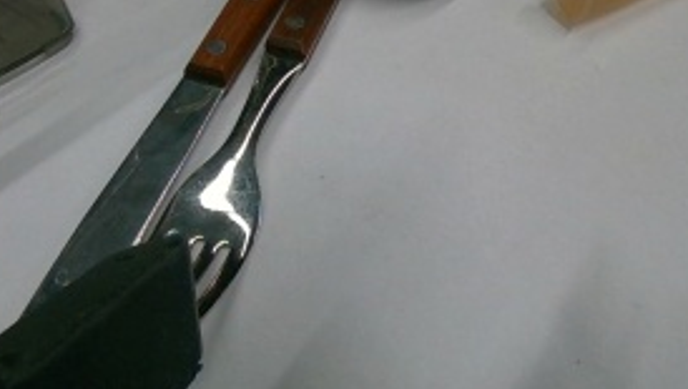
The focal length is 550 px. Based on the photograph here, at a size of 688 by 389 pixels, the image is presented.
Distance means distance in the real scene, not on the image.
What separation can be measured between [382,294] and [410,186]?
0.03 meters

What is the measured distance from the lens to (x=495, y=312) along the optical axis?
0.430 feet

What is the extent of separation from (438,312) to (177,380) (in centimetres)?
6.7

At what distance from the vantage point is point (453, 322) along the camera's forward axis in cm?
13.0

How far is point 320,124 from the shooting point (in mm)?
166

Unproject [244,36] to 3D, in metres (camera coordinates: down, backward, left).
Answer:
(-0.048, -0.174, 0.030)

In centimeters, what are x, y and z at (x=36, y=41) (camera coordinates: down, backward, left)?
(-4.5, -17.4, 9.0)

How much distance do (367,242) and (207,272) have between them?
0.131 feet

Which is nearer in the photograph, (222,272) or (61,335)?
(61,335)

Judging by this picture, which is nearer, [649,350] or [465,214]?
[649,350]

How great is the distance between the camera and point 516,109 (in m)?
0.17

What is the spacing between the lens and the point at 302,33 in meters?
0.17

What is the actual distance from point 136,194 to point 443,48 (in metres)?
0.11

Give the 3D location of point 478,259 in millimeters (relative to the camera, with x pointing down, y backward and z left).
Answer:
(17, -140, -35)

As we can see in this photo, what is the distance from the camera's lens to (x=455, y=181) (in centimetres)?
15.4

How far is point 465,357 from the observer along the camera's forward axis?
0.409 ft

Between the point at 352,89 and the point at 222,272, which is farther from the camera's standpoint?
the point at 352,89

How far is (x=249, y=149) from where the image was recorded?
157 mm

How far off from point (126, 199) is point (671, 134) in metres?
0.16

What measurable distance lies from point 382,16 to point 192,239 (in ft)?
0.35

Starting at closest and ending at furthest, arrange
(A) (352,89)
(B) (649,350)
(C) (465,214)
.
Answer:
(B) (649,350)
(C) (465,214)
(A) (352,89)

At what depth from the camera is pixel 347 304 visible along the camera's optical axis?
0.13 metres

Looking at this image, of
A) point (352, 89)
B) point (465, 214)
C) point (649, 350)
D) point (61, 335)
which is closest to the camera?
point (61, 335)
